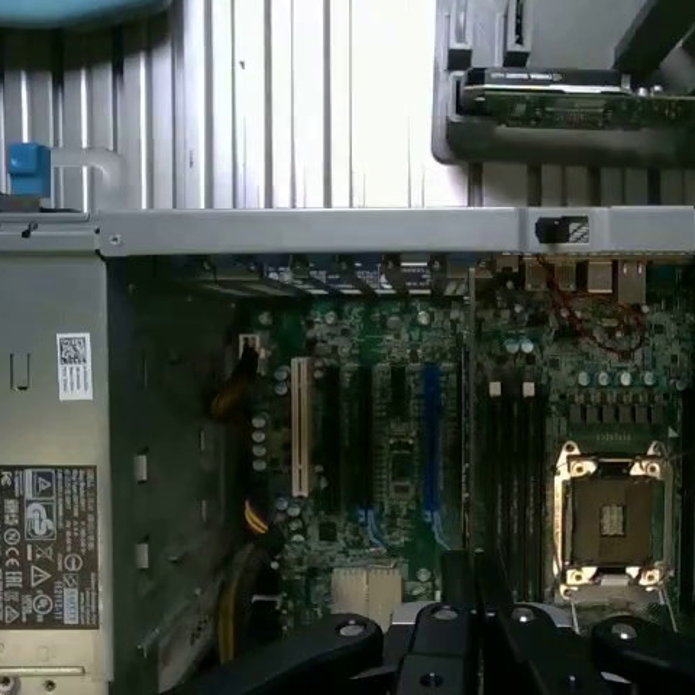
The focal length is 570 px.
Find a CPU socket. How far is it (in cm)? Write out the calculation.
Position in the image: (611, 500)
Opposite edges: (613, 455), (613, 585)
Span in the image = 585 - 455 = 130 px
True span ≈ 8.3 cm
Depth = focal length * true span / span in the image = 570 * 8.3 / 130 = 36.4 cm
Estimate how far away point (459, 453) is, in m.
0.366
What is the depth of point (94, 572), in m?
0.219
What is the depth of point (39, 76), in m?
0.379
